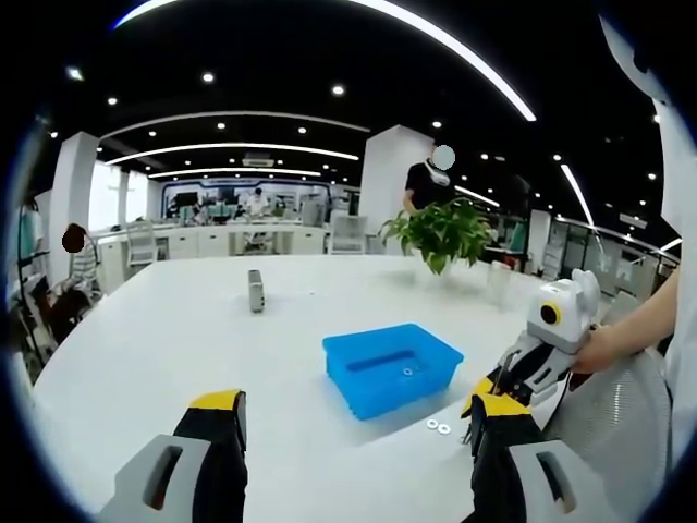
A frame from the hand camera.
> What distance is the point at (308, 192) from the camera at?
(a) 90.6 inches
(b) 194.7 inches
b
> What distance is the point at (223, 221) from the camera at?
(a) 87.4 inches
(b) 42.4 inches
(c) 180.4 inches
c
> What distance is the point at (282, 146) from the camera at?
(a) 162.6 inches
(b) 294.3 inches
a
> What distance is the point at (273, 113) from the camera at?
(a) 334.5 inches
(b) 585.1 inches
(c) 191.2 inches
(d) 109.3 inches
d
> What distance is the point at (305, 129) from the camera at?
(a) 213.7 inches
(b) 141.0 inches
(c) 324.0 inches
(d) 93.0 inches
b
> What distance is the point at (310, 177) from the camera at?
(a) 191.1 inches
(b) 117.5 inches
a
